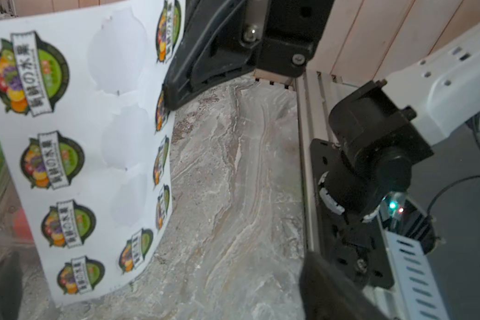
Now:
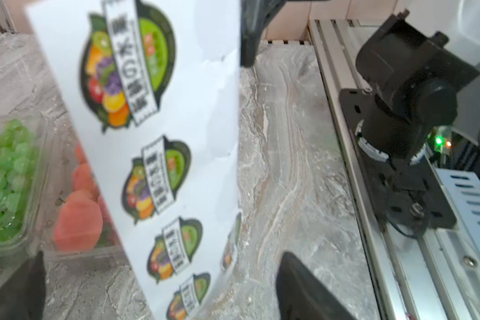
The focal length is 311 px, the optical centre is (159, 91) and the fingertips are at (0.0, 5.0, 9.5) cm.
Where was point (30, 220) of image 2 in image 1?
out of view
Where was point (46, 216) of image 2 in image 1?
[10, 202]
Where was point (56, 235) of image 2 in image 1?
[16, 221]
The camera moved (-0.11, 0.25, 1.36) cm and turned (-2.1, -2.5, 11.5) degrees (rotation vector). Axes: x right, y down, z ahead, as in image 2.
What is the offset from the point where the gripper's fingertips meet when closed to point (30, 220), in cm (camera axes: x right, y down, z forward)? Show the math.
Same point in image 1: out of view, so can't triangulate
Depth by eye: about 29.9 cm
Right of the camera: about -12.5 cm
Down from the camera: about 11.6 cm
Offset = (right, down, depth) - fingertips = (-12.5, 11.6, 29.9) - (0.0, 5.0, 9.5) = (-12.5, 6.6, 20.4) cm
Would the fingertips close on that exact spot? no
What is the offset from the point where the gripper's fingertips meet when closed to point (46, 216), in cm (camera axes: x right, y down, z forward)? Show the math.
Same point in image 1: (10, 202)
Lens distortion: small
Without the rotation = (10, 202) rotated by (2.1, 2.5, -11.5) degrees = (51, 213)
Shift in x = 51 - 46 = 5 px, too small to triangulate
Depth by eye: about 30.4 cm
Right of the camera: about -11.1 cm
Down from the camera: about 11.5 cm
Offset = (right, down, depth) - fingertips = (-11.1, 11.5, 30.4) - (0.0, 5.0, 9.5) = (-11.1, 6.5, 20.9) cm
Would the fingertips close on that exact spot? no
